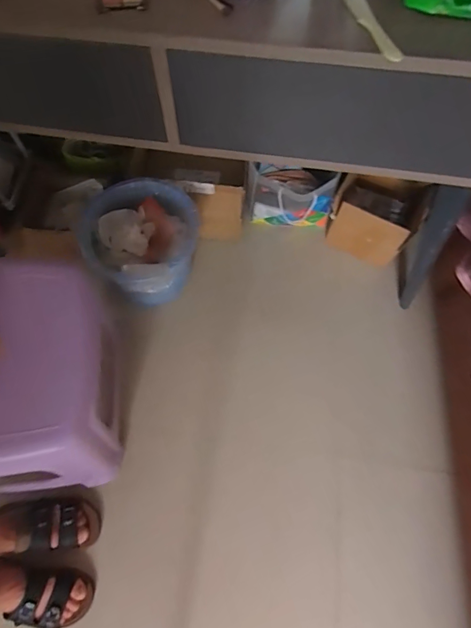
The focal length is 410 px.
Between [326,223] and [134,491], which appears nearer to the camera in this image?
[134,491]

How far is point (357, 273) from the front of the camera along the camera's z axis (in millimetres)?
1116

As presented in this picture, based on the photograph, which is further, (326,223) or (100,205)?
(326,223)

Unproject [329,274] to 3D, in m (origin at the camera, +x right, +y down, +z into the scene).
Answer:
(0.247, -0.113, 1.108)

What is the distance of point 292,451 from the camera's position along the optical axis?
1036mm

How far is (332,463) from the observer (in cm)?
102.2

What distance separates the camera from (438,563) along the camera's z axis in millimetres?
949

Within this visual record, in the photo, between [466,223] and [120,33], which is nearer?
[120,33]

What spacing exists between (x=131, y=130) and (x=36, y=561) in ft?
2.798

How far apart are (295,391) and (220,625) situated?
0.495 meters

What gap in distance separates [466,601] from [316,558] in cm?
28.3

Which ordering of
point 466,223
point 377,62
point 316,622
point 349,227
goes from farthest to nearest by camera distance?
point 349,227, point 316,622, point 466,223, point 377,62

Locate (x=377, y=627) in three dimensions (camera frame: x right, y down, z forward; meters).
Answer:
(0.277, 0.604, 0.940)

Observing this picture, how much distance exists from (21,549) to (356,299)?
3.010 feet

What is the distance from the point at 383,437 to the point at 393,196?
62.5 centimetres

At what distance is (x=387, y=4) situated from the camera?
45.8cm

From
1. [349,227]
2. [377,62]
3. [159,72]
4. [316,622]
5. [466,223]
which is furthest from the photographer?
[349,227]

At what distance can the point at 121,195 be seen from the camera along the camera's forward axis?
974 millimetres

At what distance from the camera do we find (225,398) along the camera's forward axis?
1055 mm

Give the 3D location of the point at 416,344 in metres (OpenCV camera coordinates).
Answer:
(0.446, 0.064, 1.078)

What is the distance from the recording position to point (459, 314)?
102.5 cm

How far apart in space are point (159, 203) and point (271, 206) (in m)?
0.339

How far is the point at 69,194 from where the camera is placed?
1172mm
